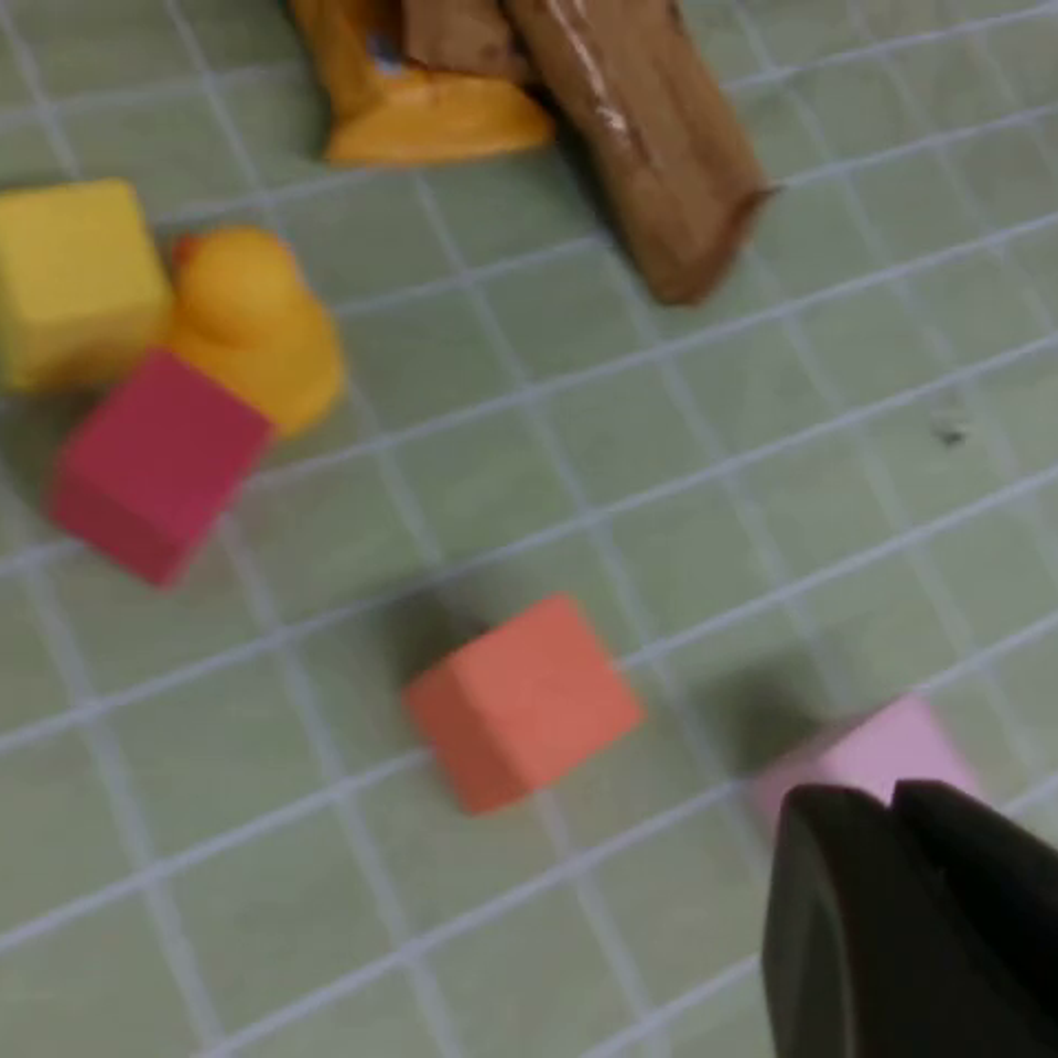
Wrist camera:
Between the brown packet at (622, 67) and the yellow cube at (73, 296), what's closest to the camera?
The yellow cube
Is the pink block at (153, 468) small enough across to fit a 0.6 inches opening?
No
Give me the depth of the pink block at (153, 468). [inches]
11.7 inches
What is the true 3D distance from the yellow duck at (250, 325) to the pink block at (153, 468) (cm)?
4.9 centimeters
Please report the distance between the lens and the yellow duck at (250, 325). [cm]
32.4 centimeters
